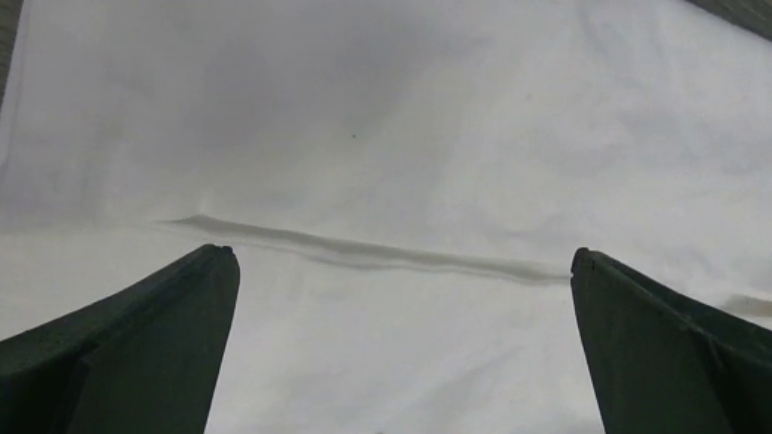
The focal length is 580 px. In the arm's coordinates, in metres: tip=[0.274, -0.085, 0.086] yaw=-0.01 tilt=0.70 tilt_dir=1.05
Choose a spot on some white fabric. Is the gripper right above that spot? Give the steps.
White fabric: at (285, 42)
Where the gripper would land: (328, 188)
Gap right in the image ≈ -0.013 m
Gap up in the image ≈ 0.052 m
Image right, in the arm's axes = (cos(yaw), sin(yaw)) = (cos(-0.01), sin(-0.01)) = (1.000, -0.010)
Image up, in the arm's axes = (-sin(yaw), cos(yaw)) = (0.010, 1.000)
Move = gap right · image right + gap up · image up = -0.013 · (1.000, -0.010) + 0.052 · (0.010, 1.000) = (-0.012, 0.052) m
New position = tip + move = (0.274, -0.085) + (-0.012, 0.052) = (0.262, -0.033) m
Length of the move = √((-0.012)² + 0.052²) = 0.053 m
Lined up (within 0.02 m)? 0.053 ≥ 0.02, so no
